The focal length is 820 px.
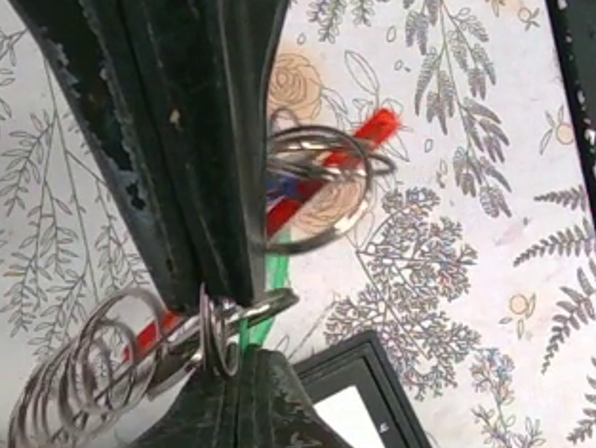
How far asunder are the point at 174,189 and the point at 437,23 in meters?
0.268

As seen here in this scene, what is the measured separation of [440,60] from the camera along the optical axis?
1.108 ft

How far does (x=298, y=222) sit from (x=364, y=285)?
0.116 feet

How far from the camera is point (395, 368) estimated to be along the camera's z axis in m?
0.313

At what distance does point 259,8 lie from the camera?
4.00 inches

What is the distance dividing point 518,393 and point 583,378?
2.7 cm

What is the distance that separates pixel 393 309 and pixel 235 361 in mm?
198

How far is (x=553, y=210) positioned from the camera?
33.4 centimetres

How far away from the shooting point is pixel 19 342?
0.293 m

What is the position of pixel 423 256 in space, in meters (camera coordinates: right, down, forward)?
(0.049, 0.013, 0.323)

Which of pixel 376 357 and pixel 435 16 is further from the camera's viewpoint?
pixel 435 16

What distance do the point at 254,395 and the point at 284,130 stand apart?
216 mm

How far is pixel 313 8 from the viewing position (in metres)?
0.333

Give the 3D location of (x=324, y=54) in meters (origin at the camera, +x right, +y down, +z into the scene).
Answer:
(0.010, -0.067, 0.331)

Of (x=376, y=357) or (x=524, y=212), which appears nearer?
(x=376, y=357)

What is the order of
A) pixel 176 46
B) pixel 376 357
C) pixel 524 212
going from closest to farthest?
pixel 176 46 < pixel 376 357 < pixel 524 212

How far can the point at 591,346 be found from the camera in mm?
327

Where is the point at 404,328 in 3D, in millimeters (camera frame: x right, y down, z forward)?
(41, 41, 317)

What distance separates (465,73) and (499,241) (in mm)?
70

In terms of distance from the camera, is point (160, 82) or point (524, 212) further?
point (524, 212)

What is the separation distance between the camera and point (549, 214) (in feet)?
1.095

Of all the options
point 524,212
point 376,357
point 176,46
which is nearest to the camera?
point 176,46

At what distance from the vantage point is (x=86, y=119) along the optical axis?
3.53 inches
